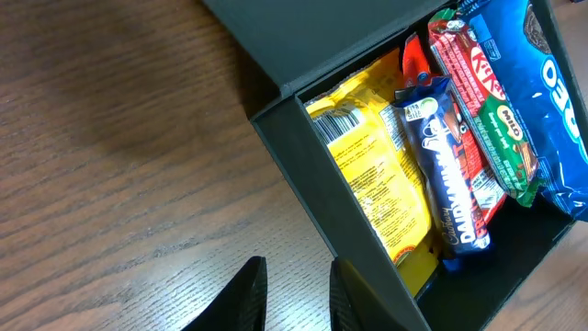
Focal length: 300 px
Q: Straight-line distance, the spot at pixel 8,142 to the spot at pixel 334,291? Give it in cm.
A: That's roughly 19.6cm.
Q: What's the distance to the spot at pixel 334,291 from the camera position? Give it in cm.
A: About 8.0cm from the camera.
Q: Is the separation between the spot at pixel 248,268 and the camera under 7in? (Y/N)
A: Y
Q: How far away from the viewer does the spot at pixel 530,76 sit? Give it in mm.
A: Estimated at 193mm.
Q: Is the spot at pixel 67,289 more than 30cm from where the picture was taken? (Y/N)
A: N
